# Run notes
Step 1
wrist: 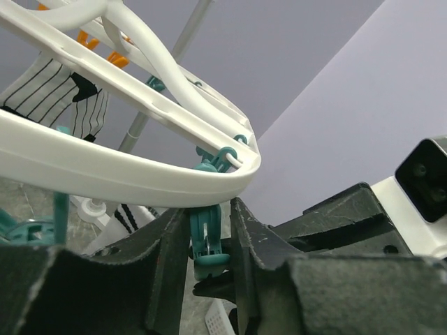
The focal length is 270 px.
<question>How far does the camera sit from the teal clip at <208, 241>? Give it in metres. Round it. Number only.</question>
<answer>0.14</answer>
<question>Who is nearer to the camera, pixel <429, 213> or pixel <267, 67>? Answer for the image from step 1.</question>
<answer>pixel <429, 213></answer>
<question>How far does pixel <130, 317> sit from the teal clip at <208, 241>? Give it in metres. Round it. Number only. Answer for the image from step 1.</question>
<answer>0.08</answer>
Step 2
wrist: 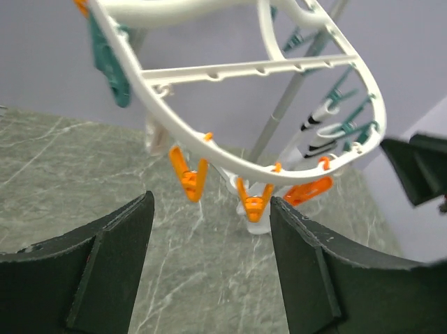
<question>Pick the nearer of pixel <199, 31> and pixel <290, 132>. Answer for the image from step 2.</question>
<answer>pixel <199, 31></answer>
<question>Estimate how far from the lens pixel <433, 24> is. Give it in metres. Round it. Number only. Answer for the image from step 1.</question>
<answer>0.69</answer>
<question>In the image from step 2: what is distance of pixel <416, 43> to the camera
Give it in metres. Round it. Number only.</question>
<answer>0.67</answer>
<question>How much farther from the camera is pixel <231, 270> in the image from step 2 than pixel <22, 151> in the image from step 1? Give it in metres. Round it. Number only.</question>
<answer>0.51</answer>
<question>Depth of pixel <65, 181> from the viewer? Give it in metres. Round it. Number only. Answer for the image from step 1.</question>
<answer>0.09</answer>
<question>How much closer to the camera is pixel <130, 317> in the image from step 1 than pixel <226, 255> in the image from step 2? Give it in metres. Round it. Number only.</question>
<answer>0.55</answer>
